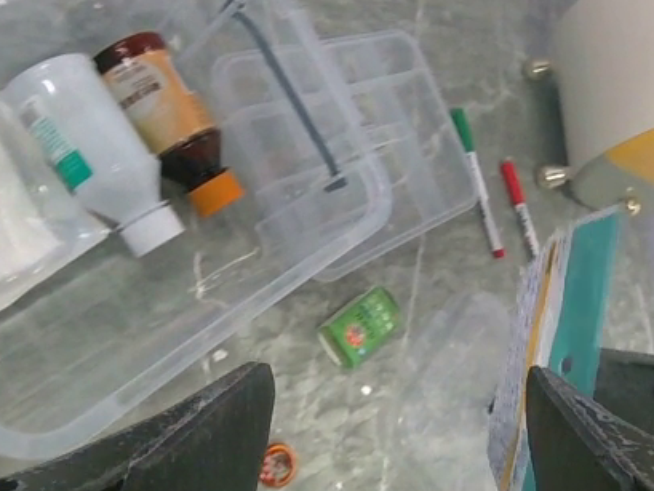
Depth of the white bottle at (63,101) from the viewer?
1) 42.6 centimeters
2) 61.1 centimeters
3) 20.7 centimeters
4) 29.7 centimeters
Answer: 4
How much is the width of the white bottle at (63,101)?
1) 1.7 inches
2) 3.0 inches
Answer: 1
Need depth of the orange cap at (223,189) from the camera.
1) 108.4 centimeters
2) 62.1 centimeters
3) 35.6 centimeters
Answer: 3
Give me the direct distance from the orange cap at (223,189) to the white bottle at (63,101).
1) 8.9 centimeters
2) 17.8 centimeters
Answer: 1
